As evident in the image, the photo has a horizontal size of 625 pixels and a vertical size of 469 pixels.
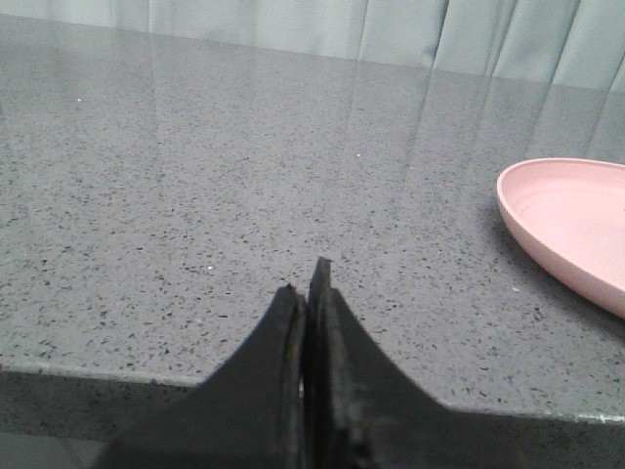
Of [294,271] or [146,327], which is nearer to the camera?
[146,327]

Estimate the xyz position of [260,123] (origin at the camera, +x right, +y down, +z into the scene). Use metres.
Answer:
(-0.048, -0.081, 0.435)

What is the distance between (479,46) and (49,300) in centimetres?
69.8

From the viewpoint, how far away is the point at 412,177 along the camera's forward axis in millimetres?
368

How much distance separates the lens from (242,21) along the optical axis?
0.72 meters

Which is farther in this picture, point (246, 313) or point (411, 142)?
point (411, 142)

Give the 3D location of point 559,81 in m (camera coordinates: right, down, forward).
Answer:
(0.385, -0.206, 0.758)

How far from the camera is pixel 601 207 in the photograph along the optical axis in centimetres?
34.2

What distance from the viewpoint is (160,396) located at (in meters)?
0.18

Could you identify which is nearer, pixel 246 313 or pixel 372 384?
pixel 372 384

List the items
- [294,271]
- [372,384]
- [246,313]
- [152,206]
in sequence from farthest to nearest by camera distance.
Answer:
[152,206]
[294,271]
[246,313]
[372,384]

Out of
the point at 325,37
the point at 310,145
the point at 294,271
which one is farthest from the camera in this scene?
the point at 325,37

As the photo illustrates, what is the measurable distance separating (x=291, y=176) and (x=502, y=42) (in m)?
0.54

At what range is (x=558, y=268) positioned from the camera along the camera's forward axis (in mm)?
241

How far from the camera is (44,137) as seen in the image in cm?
35.3

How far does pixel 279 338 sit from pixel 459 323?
156 millimetres

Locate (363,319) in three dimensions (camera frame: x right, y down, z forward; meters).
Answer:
(0.023, 0.049, 0.219)

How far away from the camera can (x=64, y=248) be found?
0.24 metres

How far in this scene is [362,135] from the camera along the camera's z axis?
43.8 centimetres

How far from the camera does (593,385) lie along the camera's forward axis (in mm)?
200

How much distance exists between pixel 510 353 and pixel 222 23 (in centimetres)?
65.4

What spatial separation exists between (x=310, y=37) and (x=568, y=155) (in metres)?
0.42

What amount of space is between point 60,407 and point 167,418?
0.489 feet
